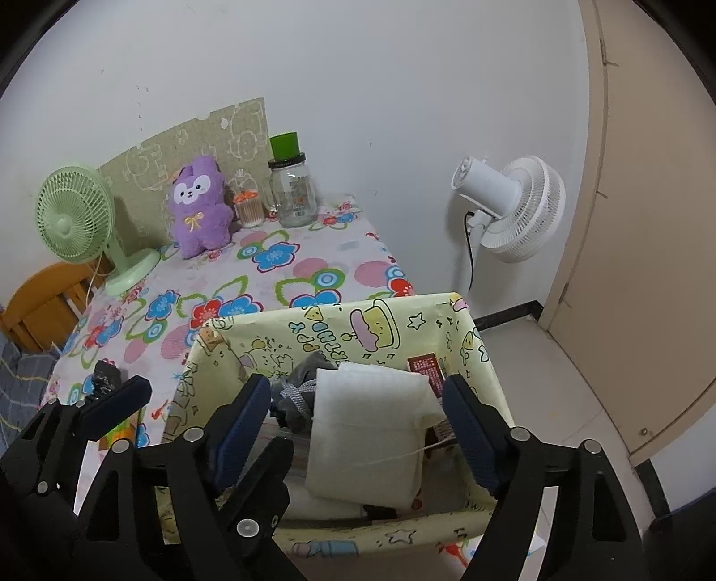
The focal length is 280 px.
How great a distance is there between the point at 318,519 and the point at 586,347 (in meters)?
1.300

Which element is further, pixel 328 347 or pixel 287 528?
pixel 328 347

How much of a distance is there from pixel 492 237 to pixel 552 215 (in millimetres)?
178

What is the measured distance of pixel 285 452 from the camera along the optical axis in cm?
9.9

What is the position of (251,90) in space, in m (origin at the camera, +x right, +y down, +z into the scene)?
(-0.231, -0.479, 0.438)

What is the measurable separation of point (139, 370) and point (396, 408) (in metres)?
0.357

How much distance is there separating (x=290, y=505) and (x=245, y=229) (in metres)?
0.561

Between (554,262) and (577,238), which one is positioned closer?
(577,238)

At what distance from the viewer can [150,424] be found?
0.231m

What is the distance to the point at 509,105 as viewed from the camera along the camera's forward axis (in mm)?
545

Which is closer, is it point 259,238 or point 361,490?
point 361,490

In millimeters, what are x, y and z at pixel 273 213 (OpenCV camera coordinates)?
(-199, -225, 619)

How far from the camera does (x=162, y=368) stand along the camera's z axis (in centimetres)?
29.3

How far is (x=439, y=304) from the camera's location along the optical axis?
0.192m

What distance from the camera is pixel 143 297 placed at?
0.426m

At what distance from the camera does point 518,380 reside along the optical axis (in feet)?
3.351

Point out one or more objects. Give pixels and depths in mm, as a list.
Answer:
- purple plush bunny (199, 210): 475 mm
- ribbon (298, 393): 186 mm
- yellow cartoon-print box (339, 321): 196 mm

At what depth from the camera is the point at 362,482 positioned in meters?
0.141
